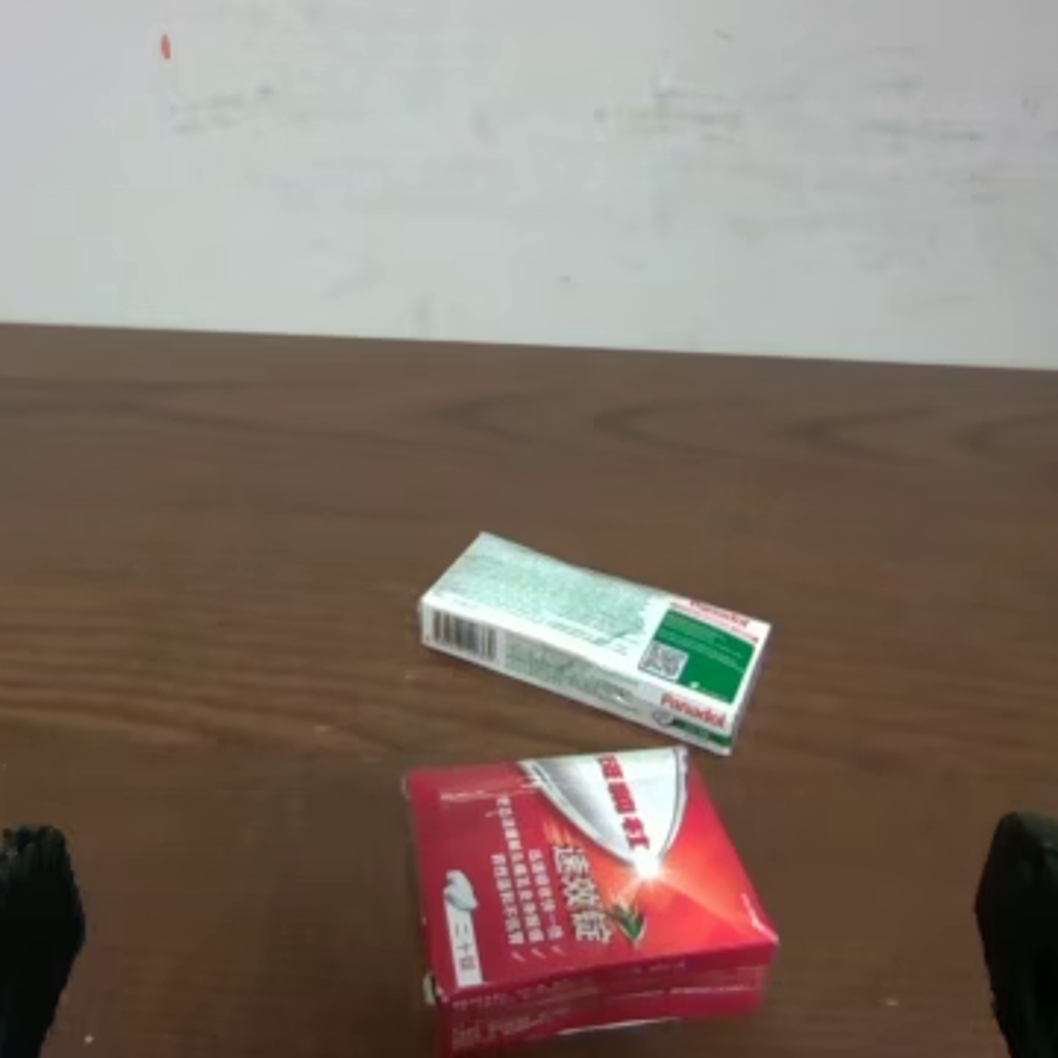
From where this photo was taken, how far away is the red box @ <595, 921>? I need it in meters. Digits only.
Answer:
0.23
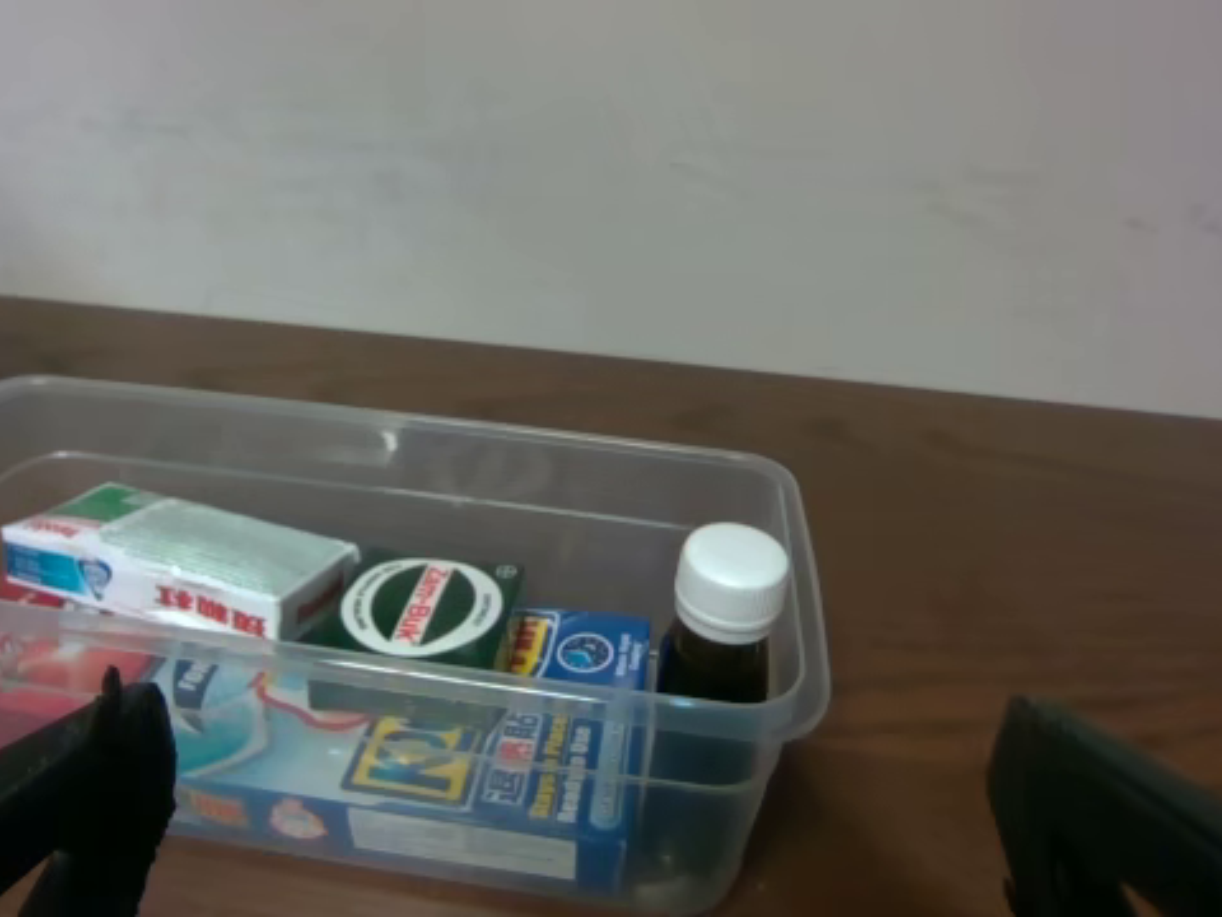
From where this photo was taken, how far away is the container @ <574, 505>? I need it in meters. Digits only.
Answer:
0.33
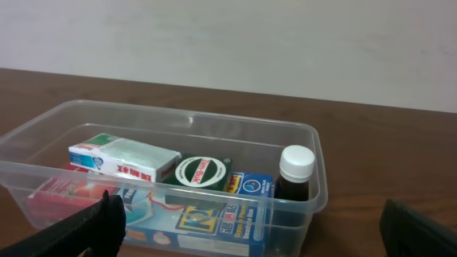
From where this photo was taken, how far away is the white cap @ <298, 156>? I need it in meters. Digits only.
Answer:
0.23
